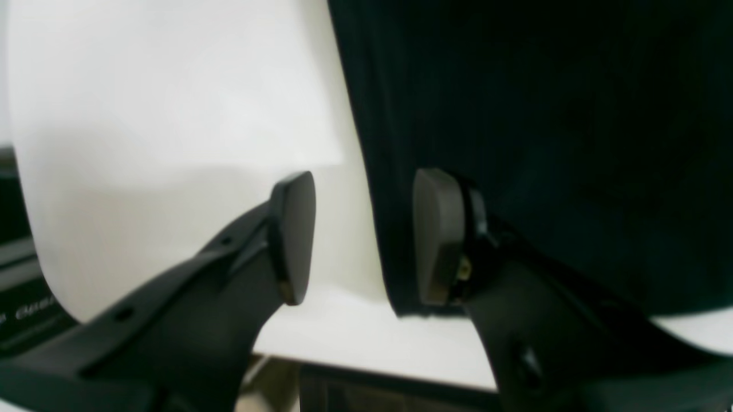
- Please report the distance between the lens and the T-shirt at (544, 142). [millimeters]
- Depth: 132 mm.
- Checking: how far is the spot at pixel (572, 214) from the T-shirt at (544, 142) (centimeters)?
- ~3.3 cm
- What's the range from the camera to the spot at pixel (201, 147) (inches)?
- The spot at pixel (201, 147) sits about 7.6 in away.
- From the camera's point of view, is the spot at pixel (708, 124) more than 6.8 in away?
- Nope
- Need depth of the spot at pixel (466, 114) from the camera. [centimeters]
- That's 14.0 cm.
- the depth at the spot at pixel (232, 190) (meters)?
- Its depth is about 0.192 m.
